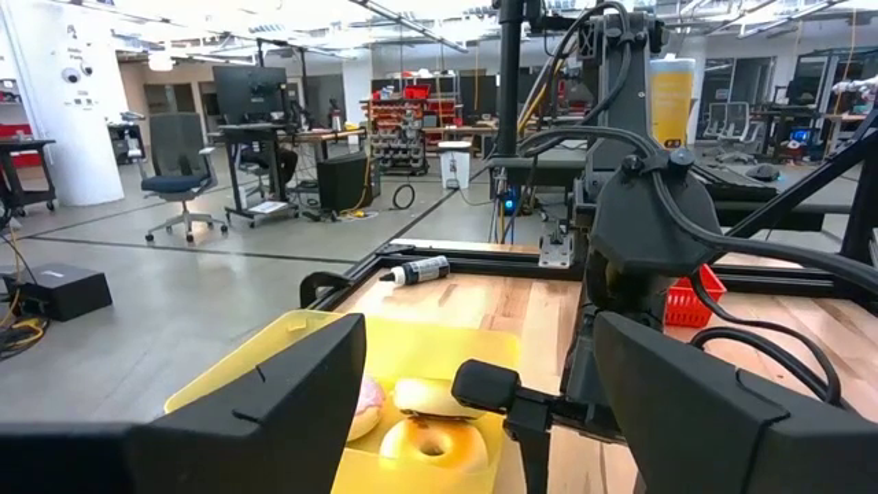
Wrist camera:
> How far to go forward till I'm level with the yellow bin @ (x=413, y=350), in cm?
30.7 cm.
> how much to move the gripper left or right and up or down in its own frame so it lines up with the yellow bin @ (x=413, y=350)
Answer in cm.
Left: 4.2 cm and down: 20.2 cm.
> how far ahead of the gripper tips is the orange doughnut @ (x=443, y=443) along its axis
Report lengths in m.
0.175 m.
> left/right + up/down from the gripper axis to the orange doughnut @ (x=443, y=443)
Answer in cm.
Left: 1.0 cm and down: 20.2 cm.
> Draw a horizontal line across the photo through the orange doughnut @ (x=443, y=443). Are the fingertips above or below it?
Above.
